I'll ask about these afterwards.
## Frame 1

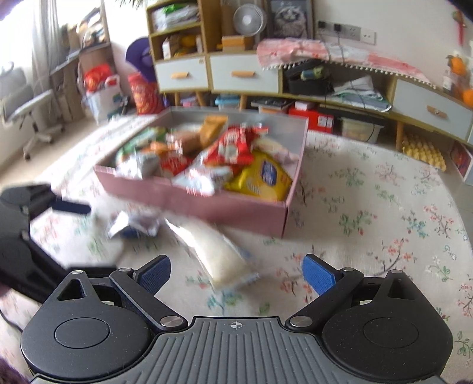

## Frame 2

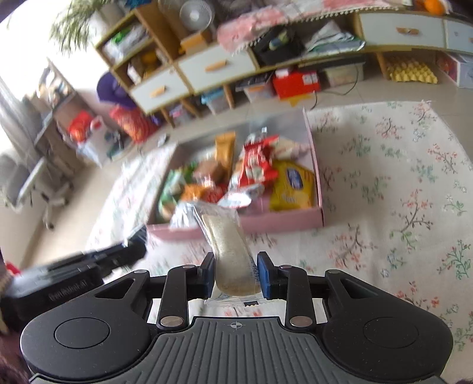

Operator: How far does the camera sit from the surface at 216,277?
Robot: 126 millimeters
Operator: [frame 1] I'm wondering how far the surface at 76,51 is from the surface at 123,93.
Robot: 672 millimeters
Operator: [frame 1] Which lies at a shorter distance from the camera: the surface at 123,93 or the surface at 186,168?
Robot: the surface at 186,168
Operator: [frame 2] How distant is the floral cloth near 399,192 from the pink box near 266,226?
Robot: 179 millimeters
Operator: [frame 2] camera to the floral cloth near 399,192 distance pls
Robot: 225 millimeters
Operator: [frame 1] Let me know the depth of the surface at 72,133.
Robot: 1575 millimeters
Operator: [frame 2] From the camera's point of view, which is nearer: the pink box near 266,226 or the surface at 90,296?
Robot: the surface at 90,296
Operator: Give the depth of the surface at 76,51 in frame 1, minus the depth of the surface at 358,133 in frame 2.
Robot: 875 millimeters
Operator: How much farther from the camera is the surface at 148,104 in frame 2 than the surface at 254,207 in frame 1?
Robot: 1003 millimeters
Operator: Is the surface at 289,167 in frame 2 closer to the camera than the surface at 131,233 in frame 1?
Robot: nope
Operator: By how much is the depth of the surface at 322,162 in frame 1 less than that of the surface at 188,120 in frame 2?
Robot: 1020 millimeters
